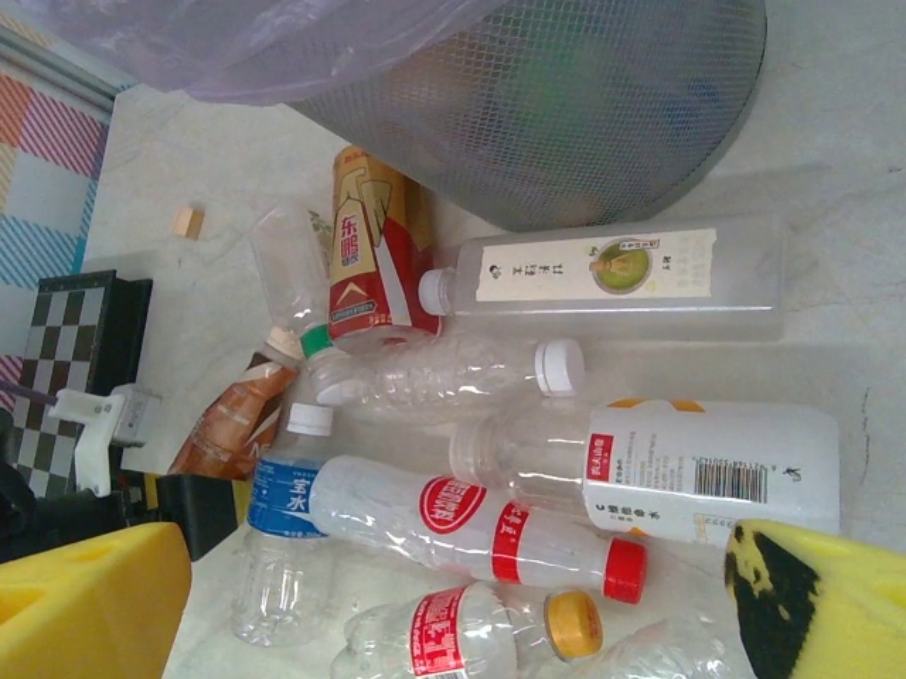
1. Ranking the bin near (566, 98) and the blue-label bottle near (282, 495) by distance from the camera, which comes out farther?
the blue-label bottle
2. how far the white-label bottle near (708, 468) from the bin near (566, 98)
about 6.3 inches
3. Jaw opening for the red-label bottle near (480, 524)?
about 1.9 inches
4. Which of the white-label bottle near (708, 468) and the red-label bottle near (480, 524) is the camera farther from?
the red-label bottle
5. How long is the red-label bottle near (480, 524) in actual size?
about 8.0 inches
